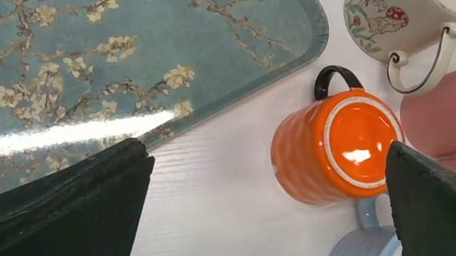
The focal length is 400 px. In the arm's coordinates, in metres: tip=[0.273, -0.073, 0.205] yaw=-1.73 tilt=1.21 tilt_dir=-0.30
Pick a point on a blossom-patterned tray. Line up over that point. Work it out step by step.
Blossom-patterned tray: pixel (65, 14)
Where the gripper would land: (187, 187)
Gap right in the image ≈ -0.108 m
Gap up in the image ≈ 0.131 m
Image right, in the arm's axes = (cos(yaw), sin(yaw)) = (cos(-1.73), sin(-1.73)) = (-0.159, -0.987)
Image up, in the arm's axes = (-sin(yaw), cos(yaw)) = (0.987, -0.159)
Move = gap right * image right + gap up * image up = -0.108 * (-0.159, -0.987) + 0.131 * (0.987, -0.159) = (0.146, 0.086) m
New position = tip + move = (0.273, -0.073) + (0.146, 0.086) = (0.419, 0.013) m
Distance to move = sqrt(0.146^2 + 0.086^2) = 0.169 m
Lined up before the move (within 0.02 m)? 0.169 >= 0.02, so no
